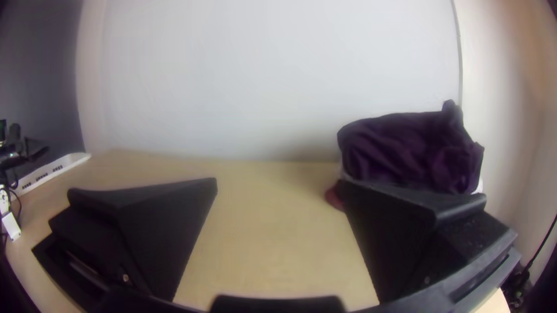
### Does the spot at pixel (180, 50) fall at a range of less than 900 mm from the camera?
Yes

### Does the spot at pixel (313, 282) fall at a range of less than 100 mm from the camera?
No

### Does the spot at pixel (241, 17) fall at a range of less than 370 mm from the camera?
No

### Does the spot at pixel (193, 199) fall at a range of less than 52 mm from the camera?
No

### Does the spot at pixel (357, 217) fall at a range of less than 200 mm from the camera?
Yes

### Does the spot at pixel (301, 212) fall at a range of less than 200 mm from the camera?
No

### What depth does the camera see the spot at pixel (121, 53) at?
Around 757 mm

